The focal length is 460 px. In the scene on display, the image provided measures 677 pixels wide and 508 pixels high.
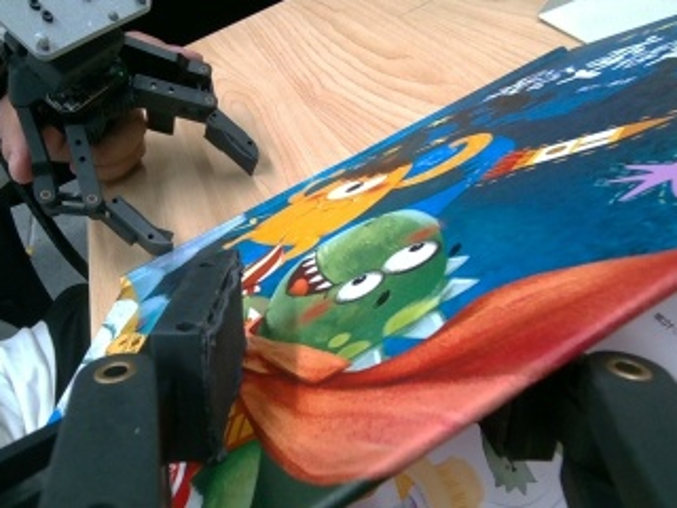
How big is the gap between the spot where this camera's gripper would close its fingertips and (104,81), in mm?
210

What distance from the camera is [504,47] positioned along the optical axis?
0.316 meters

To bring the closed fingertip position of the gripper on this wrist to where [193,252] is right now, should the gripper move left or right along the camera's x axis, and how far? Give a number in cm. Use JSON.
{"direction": "left", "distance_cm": 7.4}

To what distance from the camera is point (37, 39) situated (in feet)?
0.642

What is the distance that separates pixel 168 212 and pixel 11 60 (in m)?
0.112

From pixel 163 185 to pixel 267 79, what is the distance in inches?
5.17

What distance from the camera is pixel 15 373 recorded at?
296mm

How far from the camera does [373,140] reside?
0.282m

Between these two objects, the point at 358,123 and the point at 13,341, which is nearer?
the point at 358,123

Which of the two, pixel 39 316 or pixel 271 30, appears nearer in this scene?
pixel 271 30

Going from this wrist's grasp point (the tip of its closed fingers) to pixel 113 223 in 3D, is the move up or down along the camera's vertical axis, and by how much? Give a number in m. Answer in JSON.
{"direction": "up", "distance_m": 0.023}

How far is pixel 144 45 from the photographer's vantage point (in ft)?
0.846

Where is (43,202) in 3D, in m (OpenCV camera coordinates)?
(-0.150, -0.026, 0.222)

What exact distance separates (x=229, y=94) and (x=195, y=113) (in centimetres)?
11.3

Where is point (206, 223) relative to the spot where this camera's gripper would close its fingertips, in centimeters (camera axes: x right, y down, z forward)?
(-7.9, -2.5, 15.6)

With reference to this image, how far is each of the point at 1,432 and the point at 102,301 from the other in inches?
3.95

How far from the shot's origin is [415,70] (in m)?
0.324

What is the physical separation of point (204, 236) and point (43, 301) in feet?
1.118

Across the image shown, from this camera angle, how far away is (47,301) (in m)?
0.477

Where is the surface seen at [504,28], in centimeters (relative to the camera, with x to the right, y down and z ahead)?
(11.7, -16.0, 33.3)

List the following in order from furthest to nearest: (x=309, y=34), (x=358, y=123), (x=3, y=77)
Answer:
(x=309, y=34) > (x=358, y=123) > (x=3, y=77)

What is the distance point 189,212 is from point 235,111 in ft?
0.364

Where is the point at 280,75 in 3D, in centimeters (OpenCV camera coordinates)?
(-4.8, -14.6, 37.2)

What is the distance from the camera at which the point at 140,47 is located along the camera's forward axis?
0.256m

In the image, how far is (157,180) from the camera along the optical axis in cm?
31.3

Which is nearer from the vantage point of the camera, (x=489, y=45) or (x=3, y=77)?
(x=3, y=77)

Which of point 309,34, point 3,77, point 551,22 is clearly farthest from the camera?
point 309,34
